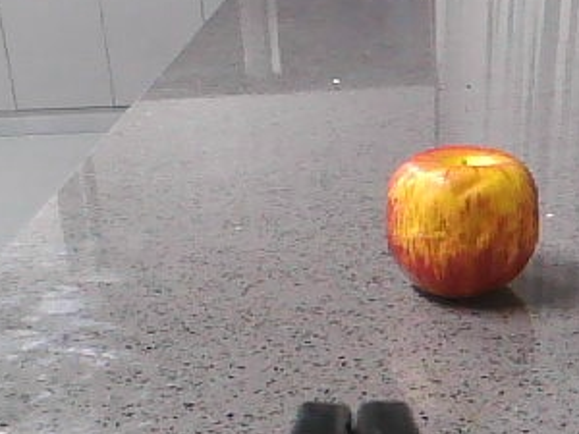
When you look at this picture and think about how far things are from the camera, which would you say is nearer, the apple located at x=464, y=218 or point x=4, y=43?
(A) point x=4, y=43 (B) the apple located at x=464, y=218
Answer: B
Quick sanity check: point x=128, y=286 more than 0.23m out from the camera?
(A) No (B) Yes
Answer: B
point x=311, y=409 further from lens than point x=83, y=319
(A) Yes (B) No
Answer: B
